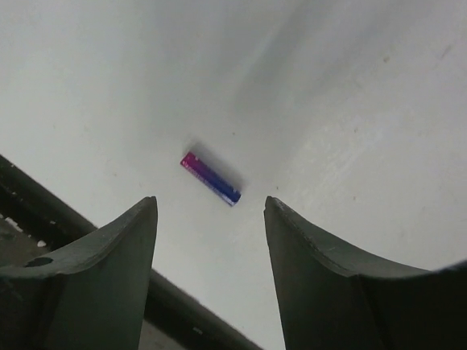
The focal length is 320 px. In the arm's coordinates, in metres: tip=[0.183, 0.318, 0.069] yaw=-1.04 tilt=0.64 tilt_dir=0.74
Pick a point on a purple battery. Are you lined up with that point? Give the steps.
Purple battery: at (192, 162)
Where the gripper would land if lowered vertically: (224, 173)
Offset right in the picture ≈ -0.020 m
Offset up in the picture ≈ 0.007 m
Picture right, in the arm's axes = (cos(yaw), sin(yaw)) = (cos(-1.04), sin(-1.04)) = (0.506, -0.862)
Picture up, in the arm's axes = (-sin(yaw), cos(yaw)) = (0.862, 0.506)
Move = offset right * picture right + offset up * picture up = -0.020 * (0.506, -0.862) + 0.007 * (0.862, 0.506) = (-0.004, 0.021) m
New position = tip + move = (0.183, 0.318) + (-0.004, 0.021) = (0.179, 0.339) m
Distance to move = sqrt((-0.004)^2 + 0.021^2) = 0.021 m
Lined up (within 0.02 m)? 0.021 >= 0.02, so no
